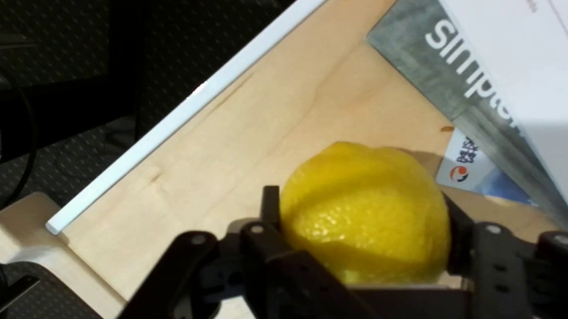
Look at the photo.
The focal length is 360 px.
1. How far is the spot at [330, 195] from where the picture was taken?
Its depth is about 12.7cm.
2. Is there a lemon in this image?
yes
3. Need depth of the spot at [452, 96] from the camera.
I'd say 17.0cm.
